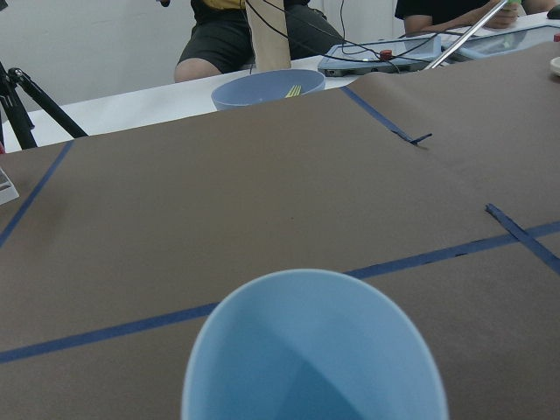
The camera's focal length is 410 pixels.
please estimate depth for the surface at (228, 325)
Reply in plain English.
In camera coordinates, the surface at (228, 325) has a depth of 15.5 cm.
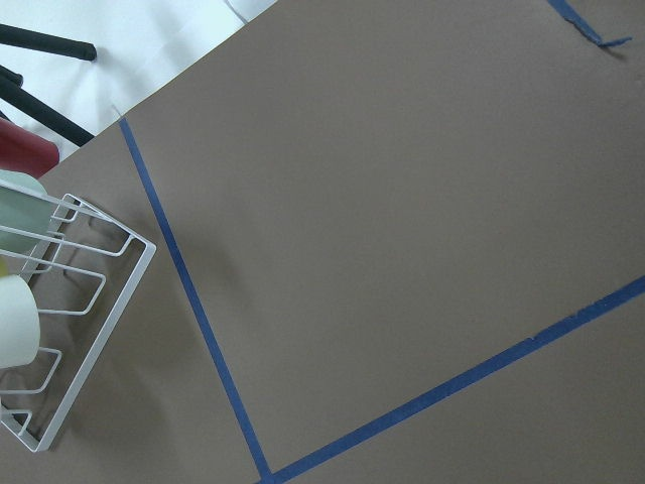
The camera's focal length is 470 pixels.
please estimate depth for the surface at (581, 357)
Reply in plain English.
In camera coordinates, the surface at (581, 357) has a depth of 32.6 cm.
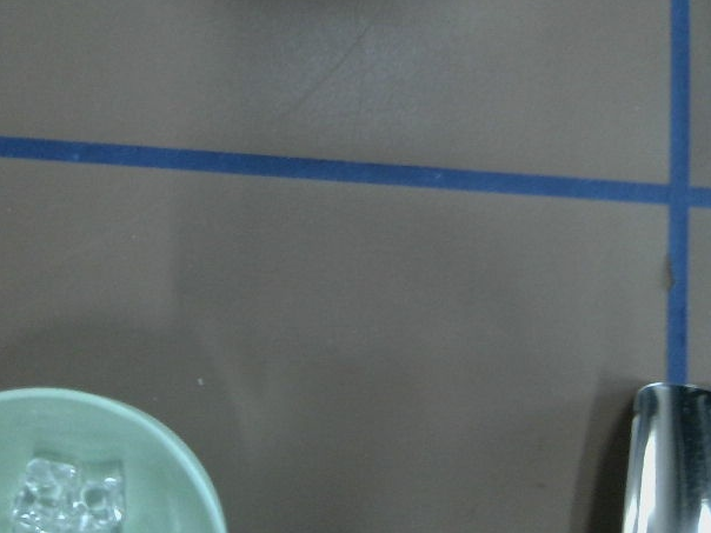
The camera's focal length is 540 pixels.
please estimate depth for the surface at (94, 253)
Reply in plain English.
In camera coordinates, the surface at (94, 253) has a depth of 25.1 cm.
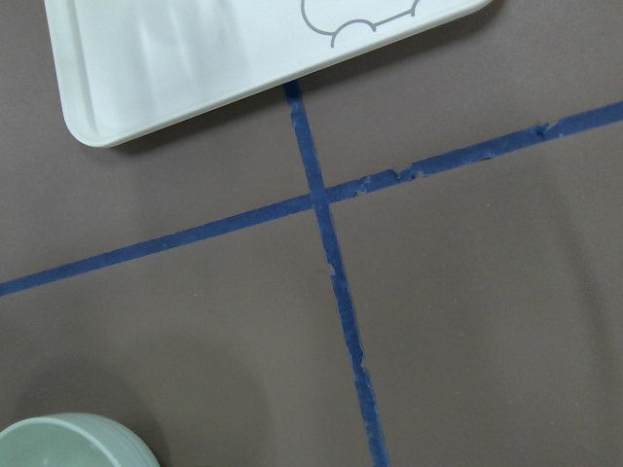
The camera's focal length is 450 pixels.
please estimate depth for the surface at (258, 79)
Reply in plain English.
In camera coordinates, the surface at (258, 79) has a depth of 29.0 cm.
